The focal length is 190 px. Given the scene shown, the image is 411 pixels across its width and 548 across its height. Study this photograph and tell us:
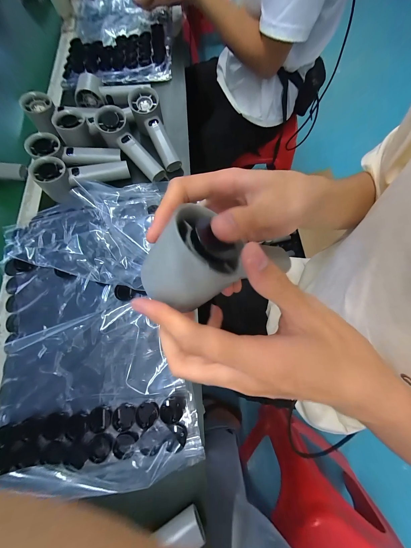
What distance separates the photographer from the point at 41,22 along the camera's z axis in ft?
2.30

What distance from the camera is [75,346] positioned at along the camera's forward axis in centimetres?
29.3

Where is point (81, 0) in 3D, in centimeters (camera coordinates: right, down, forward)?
(-34.3, -75.7, 53.4)

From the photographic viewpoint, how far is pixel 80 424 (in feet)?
0.86

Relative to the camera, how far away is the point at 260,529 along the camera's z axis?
1.239 ft

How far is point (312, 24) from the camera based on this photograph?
399 millimetres

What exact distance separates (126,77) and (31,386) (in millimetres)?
647

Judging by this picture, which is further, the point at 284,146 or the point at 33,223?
the point at 284,146

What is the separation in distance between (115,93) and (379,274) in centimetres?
56.9

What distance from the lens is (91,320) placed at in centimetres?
29.8

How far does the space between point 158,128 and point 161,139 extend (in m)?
0.02

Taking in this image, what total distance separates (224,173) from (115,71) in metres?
0.54

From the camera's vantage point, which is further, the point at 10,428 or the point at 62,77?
the point at 62,77

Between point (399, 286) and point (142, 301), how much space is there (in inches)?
8.32

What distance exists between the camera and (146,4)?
1.705ft

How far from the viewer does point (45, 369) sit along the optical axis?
28.4cm

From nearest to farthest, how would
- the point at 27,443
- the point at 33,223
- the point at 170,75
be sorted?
the point at 27,443 → the point at 33,223 → the point at 170,75

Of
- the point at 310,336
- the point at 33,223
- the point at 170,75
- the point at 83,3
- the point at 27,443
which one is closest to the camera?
the point at 310,336

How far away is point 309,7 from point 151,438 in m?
0.77

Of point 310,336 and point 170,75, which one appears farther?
point 170,75

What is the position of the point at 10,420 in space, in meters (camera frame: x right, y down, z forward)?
(-0.270, 0.203, 0.267)

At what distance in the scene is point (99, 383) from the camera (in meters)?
0.27

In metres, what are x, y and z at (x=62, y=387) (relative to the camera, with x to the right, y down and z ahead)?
(-0.205, 0.162, 0.276)
